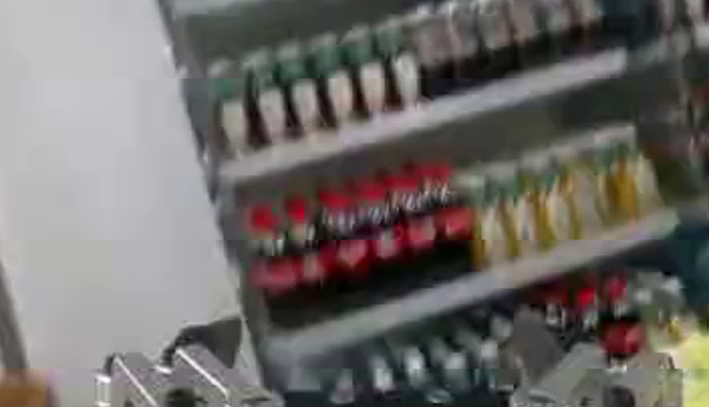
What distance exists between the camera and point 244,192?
1584 mm

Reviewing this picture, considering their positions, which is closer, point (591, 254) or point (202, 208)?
point (591, 254)

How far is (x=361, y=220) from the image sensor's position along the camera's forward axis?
1.34 metres

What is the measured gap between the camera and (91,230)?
1.76 m

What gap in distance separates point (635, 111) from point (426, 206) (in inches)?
20.91

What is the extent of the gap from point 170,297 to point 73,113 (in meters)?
0.56

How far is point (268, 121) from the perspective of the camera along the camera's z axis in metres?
1.30

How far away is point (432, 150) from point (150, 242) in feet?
2.59

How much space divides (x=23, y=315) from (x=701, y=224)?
5.421 feet

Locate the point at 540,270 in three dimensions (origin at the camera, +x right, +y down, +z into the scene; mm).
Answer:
(374, 134, 1357)

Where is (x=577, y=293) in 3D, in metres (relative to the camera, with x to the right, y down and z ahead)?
(0.475, 0.190, 1.444)

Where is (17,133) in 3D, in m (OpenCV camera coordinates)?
(-0.896, -0.185, 1.729)

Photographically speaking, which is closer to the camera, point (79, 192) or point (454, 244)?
point (454, 244)

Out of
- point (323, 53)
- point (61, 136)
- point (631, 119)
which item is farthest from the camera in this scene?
point (61, 136)

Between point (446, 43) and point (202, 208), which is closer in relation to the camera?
point (446, 43)

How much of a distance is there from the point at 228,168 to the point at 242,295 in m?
0.25

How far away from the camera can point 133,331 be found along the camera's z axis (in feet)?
5.87

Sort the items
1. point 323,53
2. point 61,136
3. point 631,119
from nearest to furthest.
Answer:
point 323,53, point 631,119, point 61,136

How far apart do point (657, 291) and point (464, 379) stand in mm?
479

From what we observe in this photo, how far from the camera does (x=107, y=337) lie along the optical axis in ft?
5.84

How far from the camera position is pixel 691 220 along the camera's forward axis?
1.41 metres

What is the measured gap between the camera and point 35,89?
1731mm

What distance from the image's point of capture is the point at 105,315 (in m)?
1.78
